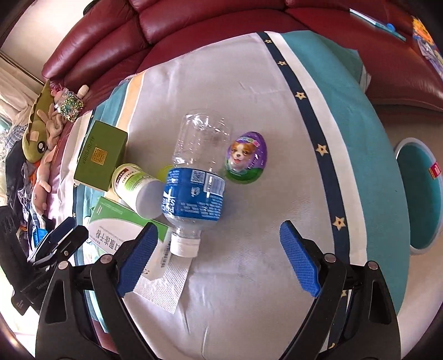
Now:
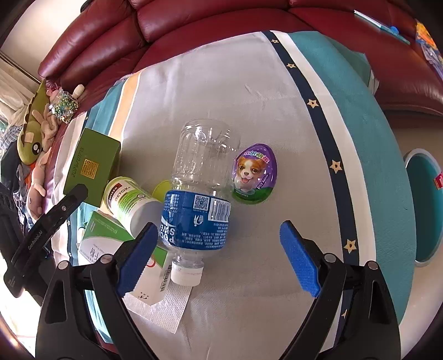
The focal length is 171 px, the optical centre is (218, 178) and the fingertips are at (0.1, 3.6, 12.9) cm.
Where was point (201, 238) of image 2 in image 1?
[197, 208]
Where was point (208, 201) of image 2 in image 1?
[204, 175]
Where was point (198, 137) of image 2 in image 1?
[196, 124]
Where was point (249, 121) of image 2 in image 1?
[242, 112]
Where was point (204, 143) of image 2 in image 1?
[201, 128]
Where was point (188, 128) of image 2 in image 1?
[187, 117]
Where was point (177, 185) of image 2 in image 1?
[177, 163]
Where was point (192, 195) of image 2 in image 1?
[190, 170]
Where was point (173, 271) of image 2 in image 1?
[173, 243]
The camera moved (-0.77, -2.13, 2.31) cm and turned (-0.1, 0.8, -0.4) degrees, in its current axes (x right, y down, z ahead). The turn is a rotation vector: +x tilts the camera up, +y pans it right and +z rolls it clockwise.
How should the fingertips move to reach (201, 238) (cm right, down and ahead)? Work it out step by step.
In image 1: (197, 208)
Lens distortion: too large to triangulate
Depth by eye ≈ 12.8 cm
Right of the camera ≈ -1.4 cm
Down from the camera ≈ 4.7 cm
Offset = (right, down, depth) − fingertips = (-1.4, 4.7, 12.8) − (0.1, 3.6, 12.9) = (-1.5, 1.1, -0.1) cm
Between the fingers? maybe
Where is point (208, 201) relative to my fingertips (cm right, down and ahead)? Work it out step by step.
In image 1: (204, 175)
Lens distortion: small
Without the rotation = (204, 175) rotated by (0.1, -0.8, 0.4) degrees = (202, 175)
Shift in y = 175 − 201 = -26 px
Pixels from centre = 175 − 178 = -3 px
Depth = (focal length × move down − pixels from centre × move ahead) / shift = (171 × (-2.13) − (-3) × 2.31) / (-26) = (-364.23 − (-6.93)) / (-26) = -357.3 / (-26) = 13.7 cm
Right of the camera = (x − centre x) × depth / focal length = (208 − 218) × 13.7 / 171 = -0.8 cm
Down from the camera = (y − centre y) × depth / focal length = (201 − 178) × 13.7 / 171 = 1.8 cm
Offset = (right, down, depth) − fingertips = (-0.8, 1.8, 13.7) − (0.1, 3.6, 12.9) = (-0.9, -1.8, 0.8) cm
Between the fingers? maybe
